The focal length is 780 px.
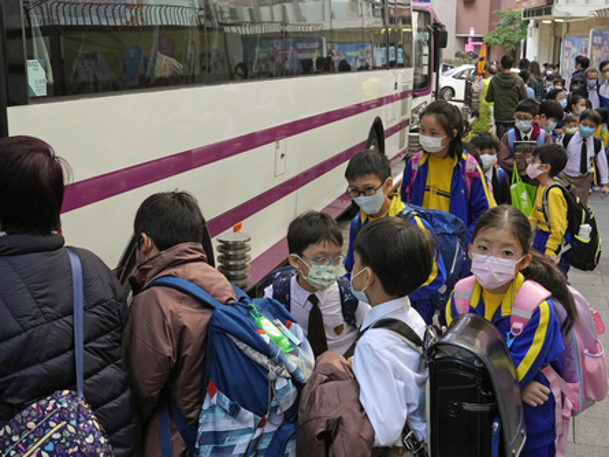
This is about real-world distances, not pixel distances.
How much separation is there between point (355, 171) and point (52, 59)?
5.17 feet

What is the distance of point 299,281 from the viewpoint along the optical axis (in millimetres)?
3444

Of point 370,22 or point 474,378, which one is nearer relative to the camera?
point 474,378

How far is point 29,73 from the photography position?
3.63 m

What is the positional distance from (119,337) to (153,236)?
40 centimetres

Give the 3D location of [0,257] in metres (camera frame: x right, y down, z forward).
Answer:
(-0.85, 0.08, 2.24)

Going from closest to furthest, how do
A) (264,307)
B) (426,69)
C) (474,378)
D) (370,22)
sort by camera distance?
(474,378)
(264,307)
(370,22)
(426,69)

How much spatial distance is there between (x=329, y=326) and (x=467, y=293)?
0.67 metres

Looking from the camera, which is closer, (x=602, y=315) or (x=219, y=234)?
(x=219, y=234)

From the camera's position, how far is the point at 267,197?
22.3 ft

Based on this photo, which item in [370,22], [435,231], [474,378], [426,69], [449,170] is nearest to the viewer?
[474,378]

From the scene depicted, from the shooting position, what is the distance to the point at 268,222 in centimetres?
692

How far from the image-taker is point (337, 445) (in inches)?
89.9

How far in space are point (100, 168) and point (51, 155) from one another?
1827 mm

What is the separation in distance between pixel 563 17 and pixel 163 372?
30.9 m

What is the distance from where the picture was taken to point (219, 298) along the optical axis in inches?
102

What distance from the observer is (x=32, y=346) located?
219 centimetres

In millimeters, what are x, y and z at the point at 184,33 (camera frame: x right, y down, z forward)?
(-766, -1245, 5114)

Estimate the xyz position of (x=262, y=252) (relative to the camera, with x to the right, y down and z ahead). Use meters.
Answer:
(-0.36, 0.21, 6.79)

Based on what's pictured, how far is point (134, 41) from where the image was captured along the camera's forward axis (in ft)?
14.9

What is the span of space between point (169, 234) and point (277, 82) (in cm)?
431

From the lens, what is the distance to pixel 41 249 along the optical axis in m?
2.30

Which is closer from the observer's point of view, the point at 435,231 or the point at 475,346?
the point at 475,346
